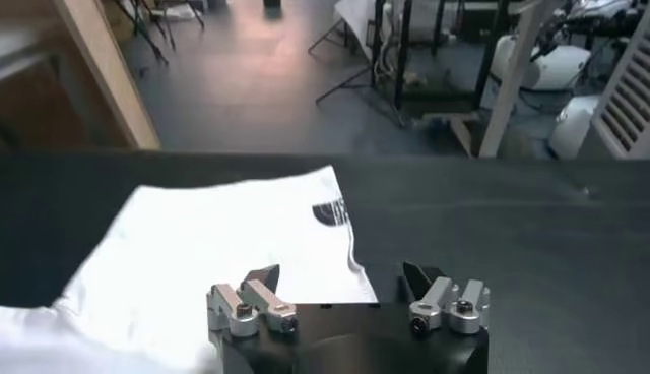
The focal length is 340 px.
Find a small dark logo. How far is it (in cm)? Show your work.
Location: (330, 213)
Endpoints: (316, 218), (347, 210)
Apparent size = sqrt((347 - 316)^2 + (218 - 210)^2) = 32 px
Real size: about 2.6 cm
Distance = focal length * real size / apparent size = 340 * 2.6 / 32 = 27.6 cm
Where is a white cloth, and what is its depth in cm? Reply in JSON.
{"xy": [188, 238], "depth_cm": 25.1}
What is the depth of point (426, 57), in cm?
281.8
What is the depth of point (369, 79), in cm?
246.6
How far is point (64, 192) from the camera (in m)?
0.30
